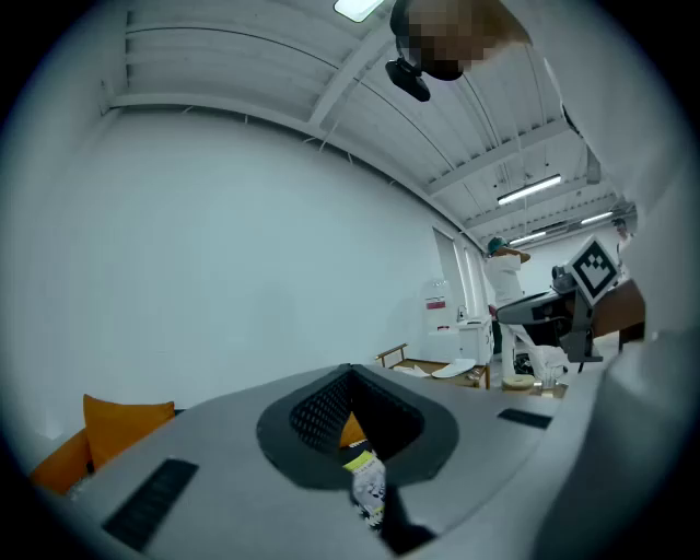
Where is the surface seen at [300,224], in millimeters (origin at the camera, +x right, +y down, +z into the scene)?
(-382, -453, 1258)

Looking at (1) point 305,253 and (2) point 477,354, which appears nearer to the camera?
(1) point 305,253

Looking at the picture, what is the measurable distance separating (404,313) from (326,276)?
38.63 inches

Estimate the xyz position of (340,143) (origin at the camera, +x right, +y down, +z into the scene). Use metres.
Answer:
(-0.078, -1.500, 1.492)

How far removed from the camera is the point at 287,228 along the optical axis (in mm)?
1189

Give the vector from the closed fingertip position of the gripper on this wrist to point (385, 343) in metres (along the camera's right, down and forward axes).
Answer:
(0.345, 0.538, 1.360)

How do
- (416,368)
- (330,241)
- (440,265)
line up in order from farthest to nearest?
(440,265)
(330,241)
(416,368)

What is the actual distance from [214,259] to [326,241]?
0.847 m

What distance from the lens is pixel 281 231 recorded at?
3.793ft

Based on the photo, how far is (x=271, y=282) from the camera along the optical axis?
3.413 feet

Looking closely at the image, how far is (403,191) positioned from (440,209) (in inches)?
38.54

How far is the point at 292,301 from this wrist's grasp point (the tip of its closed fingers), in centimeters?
106.5

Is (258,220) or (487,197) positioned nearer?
(258,220)

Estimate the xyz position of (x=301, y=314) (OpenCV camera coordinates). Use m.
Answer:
(-0.324, 0.233, 1.112)

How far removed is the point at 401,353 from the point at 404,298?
627 millimetres

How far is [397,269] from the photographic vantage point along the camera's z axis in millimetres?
1848

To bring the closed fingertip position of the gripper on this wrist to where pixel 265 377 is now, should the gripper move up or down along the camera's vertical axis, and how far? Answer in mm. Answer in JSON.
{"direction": "down", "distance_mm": 541}

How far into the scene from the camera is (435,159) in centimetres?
194.2

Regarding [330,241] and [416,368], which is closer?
[416,368]

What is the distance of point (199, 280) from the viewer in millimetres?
770

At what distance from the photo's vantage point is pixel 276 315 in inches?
39.73

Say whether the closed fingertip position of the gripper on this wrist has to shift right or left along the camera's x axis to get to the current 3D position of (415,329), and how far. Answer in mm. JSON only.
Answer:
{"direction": "right", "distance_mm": 762}

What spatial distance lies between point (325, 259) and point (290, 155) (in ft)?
3.619

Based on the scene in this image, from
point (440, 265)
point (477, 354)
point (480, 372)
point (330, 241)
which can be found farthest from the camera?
point (440, 265)

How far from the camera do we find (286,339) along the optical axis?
1.008 m

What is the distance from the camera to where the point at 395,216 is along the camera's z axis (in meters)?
2.100

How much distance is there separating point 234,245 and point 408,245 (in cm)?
197.2
